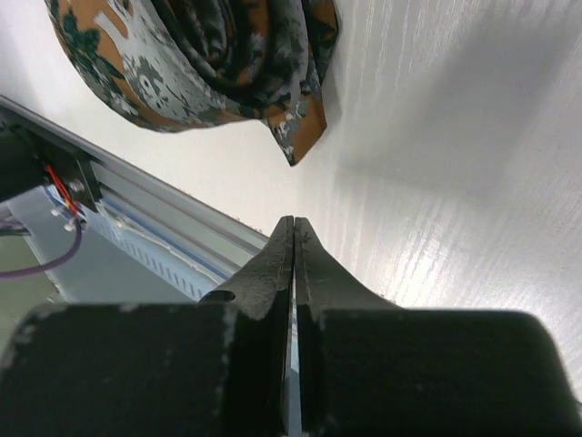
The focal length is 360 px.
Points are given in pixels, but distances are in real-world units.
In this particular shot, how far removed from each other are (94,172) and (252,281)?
33.8 cm

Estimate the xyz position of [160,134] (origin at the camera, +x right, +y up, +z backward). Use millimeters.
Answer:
(-99, 62, -254)

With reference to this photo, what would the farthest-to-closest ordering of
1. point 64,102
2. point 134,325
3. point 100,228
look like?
point 100,228, point 64,102, point 134,325

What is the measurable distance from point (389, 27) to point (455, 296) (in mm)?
123

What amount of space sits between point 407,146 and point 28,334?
5.59 inches

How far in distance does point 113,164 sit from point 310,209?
217 millimetres

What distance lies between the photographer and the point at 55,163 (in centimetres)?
37.7

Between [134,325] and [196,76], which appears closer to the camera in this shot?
[134,325]

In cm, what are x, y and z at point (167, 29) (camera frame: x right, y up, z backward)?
(-4.0, 5.9, -10.8)

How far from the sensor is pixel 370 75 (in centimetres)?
14.5

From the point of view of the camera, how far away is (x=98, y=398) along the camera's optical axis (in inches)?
1.36

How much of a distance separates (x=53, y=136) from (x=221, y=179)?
25.0cm

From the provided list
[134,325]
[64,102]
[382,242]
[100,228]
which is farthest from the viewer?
[100,228]

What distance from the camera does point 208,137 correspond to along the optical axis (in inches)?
8.69

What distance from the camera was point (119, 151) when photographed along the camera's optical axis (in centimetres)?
29.2

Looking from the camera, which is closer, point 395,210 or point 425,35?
point 425,35

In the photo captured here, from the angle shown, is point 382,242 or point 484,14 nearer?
point 484,14

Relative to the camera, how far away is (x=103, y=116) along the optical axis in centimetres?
28.9

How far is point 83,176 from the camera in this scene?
34.9 centimetres

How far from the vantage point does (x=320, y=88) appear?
0.522 ft

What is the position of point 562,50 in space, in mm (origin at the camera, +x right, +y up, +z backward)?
(83, 53, -110)

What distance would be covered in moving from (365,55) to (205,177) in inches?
5.43

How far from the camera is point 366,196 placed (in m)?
0.17
